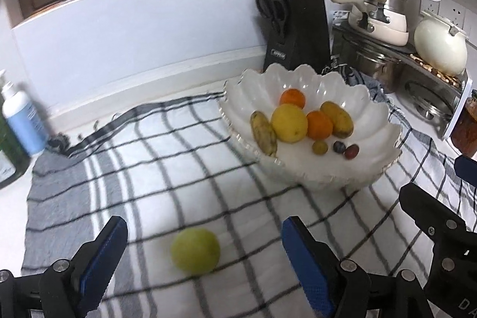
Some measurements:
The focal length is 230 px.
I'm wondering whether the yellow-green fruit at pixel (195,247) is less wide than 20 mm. Nope
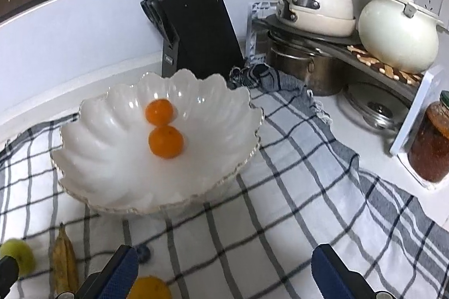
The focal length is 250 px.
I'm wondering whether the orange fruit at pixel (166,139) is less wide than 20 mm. Nope
